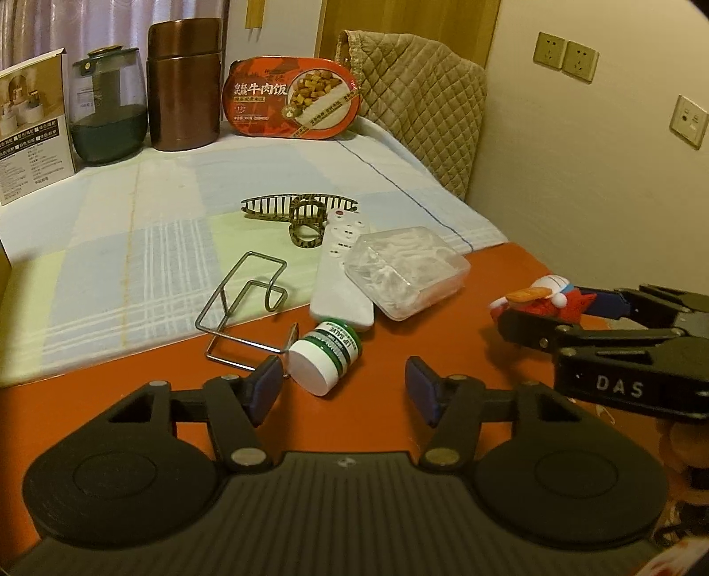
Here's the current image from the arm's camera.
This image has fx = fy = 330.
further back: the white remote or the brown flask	the brown flask
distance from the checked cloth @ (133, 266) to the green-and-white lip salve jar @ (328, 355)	17.8 centimeters
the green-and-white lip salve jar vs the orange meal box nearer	the green-and-white lip salve jar
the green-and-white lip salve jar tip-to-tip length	4.2 centimeters
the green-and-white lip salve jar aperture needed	2.9 centimeters
